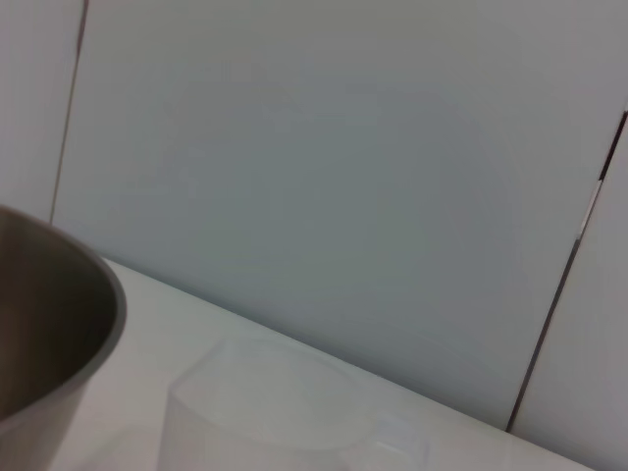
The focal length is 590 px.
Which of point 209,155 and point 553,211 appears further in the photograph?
point 209,155

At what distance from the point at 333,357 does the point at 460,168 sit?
15.2 cm

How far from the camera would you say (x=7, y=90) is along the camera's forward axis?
0.507 meters

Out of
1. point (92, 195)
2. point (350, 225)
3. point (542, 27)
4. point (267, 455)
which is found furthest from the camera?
point (92, 195)

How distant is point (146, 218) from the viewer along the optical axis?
46.5 centimetres

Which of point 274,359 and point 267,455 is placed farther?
point 274,359

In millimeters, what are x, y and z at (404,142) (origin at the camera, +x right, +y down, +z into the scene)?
(53, -60, 377)

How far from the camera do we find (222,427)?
0.299 m

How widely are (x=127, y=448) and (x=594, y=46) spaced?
0.316 meters

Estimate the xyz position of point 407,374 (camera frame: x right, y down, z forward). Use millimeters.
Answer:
(58, 92, 398)

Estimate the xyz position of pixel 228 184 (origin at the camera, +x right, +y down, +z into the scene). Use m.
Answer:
(-0.067, -0.038, 0.432)

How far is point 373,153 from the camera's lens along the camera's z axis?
1.266ft

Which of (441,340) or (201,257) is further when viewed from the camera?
(201,257)

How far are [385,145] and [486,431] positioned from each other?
187 millimetres

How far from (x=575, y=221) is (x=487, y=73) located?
0.330 ft

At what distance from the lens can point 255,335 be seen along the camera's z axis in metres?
0.407

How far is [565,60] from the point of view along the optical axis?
0.336 metres

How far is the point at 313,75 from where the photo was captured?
1.294 feet

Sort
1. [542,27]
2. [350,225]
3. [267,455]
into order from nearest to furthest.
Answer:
[267,455] → [542,27] → [350,225]

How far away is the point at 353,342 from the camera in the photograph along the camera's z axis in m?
0.410

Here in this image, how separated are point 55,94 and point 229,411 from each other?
31.7 cm

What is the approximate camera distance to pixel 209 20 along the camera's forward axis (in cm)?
41.9

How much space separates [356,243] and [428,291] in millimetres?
57
